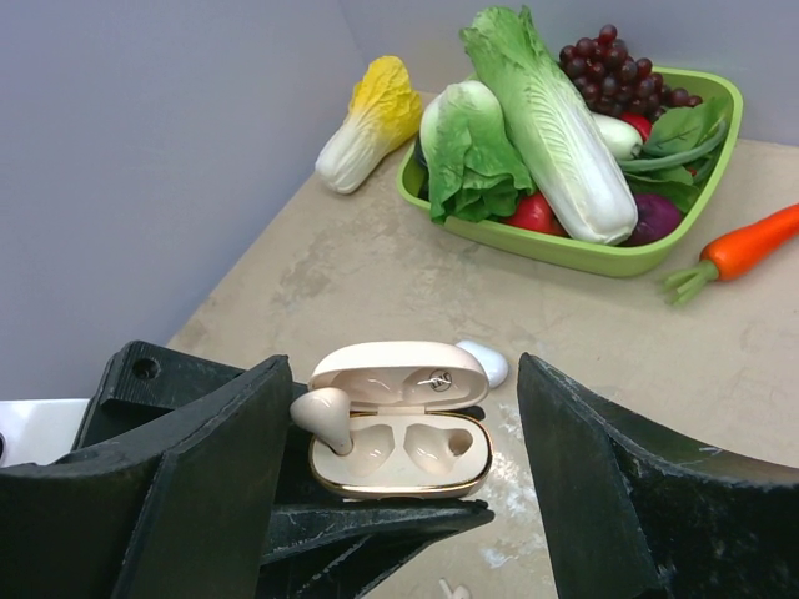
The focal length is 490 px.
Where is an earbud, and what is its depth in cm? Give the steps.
Location: (320, 411)
Opposite edges: (315, 435), (346, 393)
Size in pixels = sqrt((346 - 315)^2 + (435 - 393)^2) = 52 px
Real size: about 1.5 cm
Distance = focal length * real size / size in pixels = 490 * 1.5 / 52 = 14.1 cm
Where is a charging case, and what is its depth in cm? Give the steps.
Location: (415, 449)
Opposite edges: (399, 342), (401, 495)
Size in pixels = sqrt((401 - 399)^2 + (495 - 342)^2) = 153 px
Real size: about 4.4 cm
Distance = focal length * real size / size in pixels = 490 * 4.4 / 153 = 14.1 cm
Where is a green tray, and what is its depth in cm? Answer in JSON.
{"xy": [597, 258], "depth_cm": 50.3}
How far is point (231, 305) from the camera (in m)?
0.72
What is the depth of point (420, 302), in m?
0.61
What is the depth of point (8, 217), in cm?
55.3
